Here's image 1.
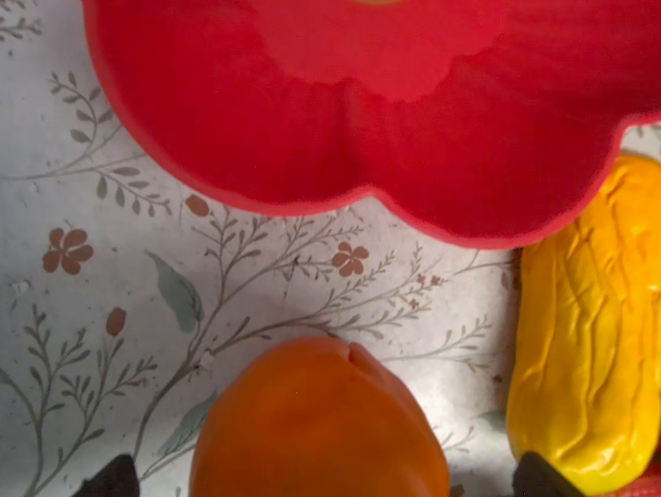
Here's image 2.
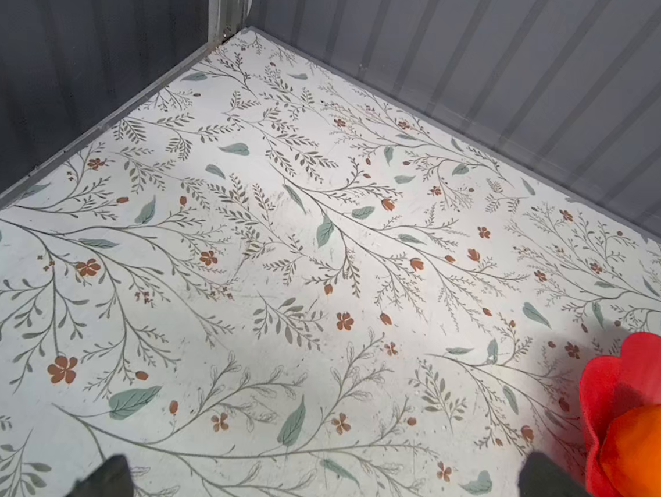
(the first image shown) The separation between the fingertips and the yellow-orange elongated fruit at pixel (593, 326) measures 4 inches.
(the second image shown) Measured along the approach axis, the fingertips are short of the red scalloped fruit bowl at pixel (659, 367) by 8 inches.
